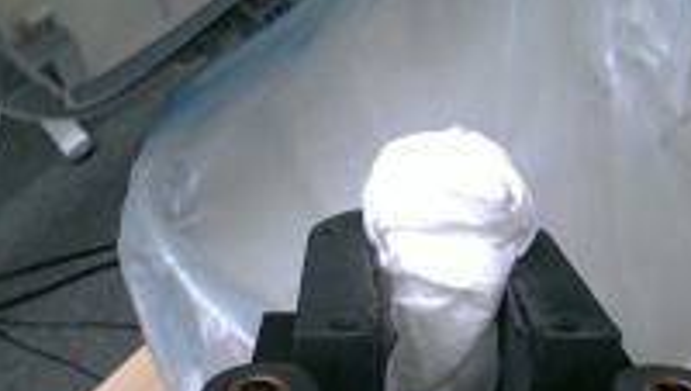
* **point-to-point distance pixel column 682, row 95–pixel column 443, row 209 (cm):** 19.6
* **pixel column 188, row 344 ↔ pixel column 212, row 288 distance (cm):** 2.3
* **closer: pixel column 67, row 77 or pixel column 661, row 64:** pixel column 67, row 77
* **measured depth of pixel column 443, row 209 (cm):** 9.5
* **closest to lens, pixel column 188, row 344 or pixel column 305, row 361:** pixel column 305, row 361
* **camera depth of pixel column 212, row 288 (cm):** 20.8
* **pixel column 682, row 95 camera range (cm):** 25.7
